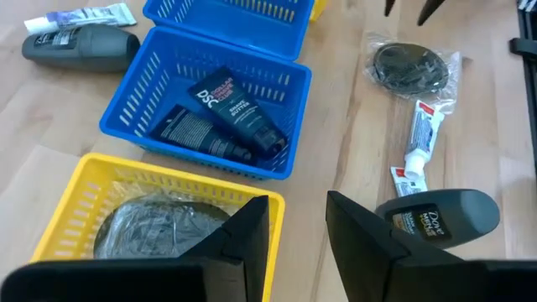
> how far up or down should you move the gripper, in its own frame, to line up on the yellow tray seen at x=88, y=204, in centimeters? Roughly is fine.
down: 5
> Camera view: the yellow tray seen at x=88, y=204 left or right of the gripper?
left
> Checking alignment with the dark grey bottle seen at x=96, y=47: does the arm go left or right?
left
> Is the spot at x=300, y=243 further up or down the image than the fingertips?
Down
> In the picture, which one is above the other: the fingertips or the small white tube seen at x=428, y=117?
The small white tube seen at x=428, y=117
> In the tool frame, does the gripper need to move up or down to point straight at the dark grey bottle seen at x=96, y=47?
up
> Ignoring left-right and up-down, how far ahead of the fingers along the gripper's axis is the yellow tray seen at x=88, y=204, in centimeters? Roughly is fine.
8
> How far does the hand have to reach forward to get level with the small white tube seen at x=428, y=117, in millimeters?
210
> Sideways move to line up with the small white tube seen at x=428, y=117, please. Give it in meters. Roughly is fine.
right: 0.17
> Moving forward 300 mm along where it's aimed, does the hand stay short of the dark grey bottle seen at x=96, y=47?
No
